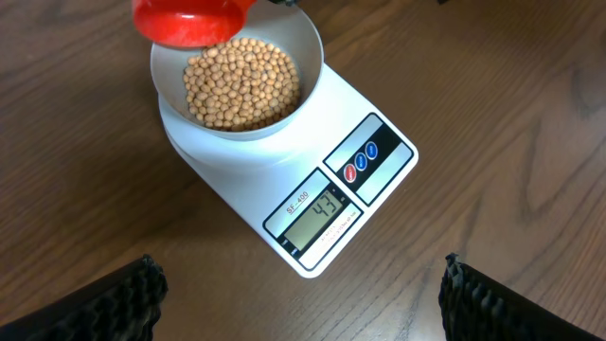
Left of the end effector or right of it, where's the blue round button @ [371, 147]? Right
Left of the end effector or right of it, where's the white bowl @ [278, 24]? Left
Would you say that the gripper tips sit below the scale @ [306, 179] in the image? Yes
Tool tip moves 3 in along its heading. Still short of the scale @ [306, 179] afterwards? Yes
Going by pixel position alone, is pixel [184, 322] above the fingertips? No
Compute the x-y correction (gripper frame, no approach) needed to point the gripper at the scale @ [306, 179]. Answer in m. 0.001 m right and 0.048 m down
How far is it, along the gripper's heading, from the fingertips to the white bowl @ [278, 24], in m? About 0.203 m
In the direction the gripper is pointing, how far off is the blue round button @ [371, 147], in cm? About 18.4 cm
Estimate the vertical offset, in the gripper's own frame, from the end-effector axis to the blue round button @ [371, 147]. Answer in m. 0.030 m down
